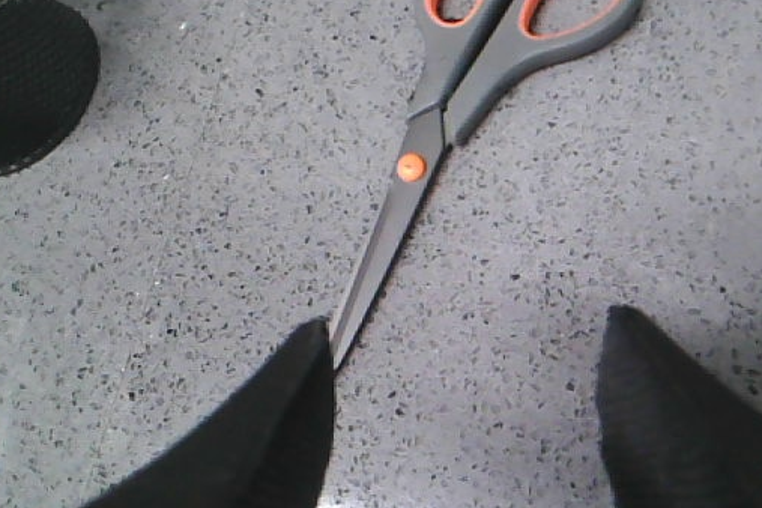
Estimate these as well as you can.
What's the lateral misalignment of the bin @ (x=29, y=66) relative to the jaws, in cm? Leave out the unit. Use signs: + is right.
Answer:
-17.1
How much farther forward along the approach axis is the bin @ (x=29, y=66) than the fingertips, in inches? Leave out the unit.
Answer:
7.5
